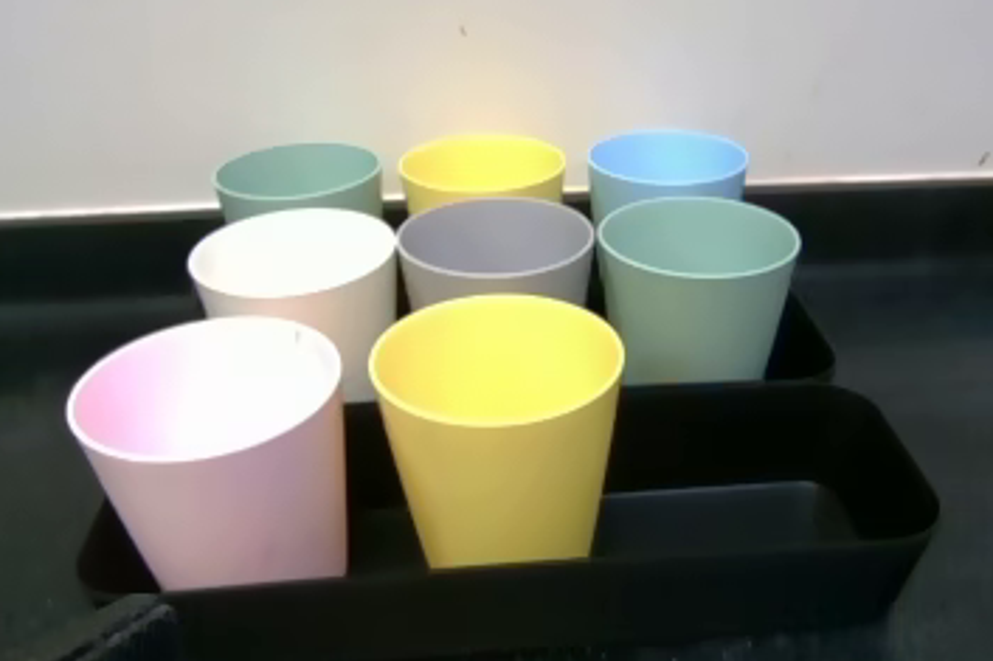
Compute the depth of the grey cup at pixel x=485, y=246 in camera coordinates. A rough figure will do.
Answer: 38 cm
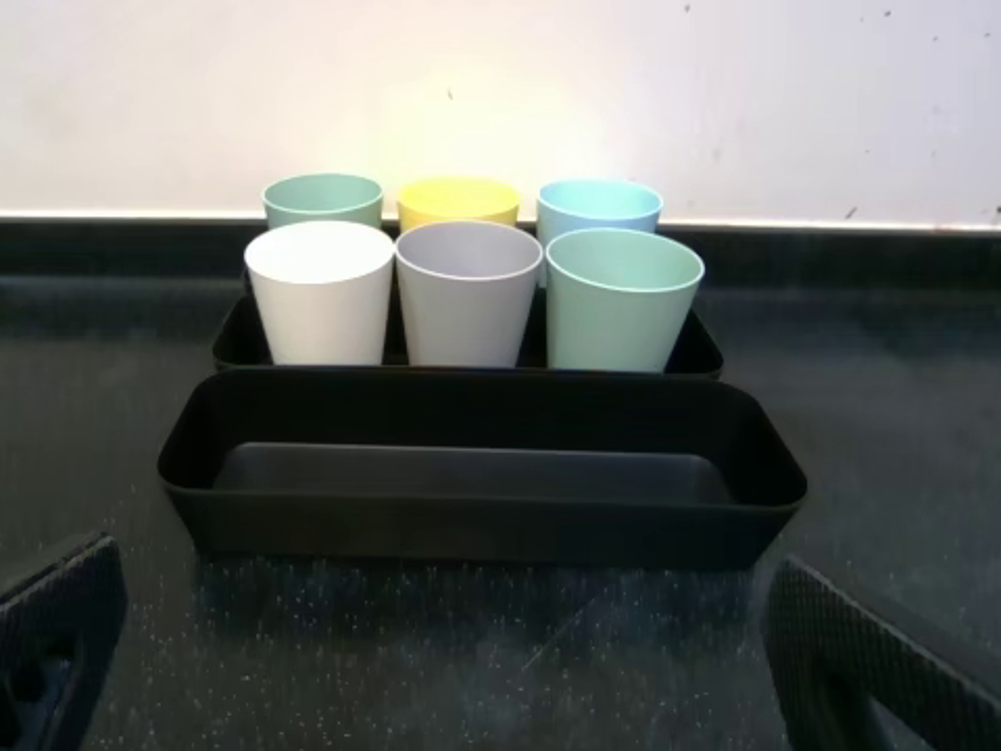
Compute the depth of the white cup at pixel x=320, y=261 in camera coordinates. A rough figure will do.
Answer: 37 cm
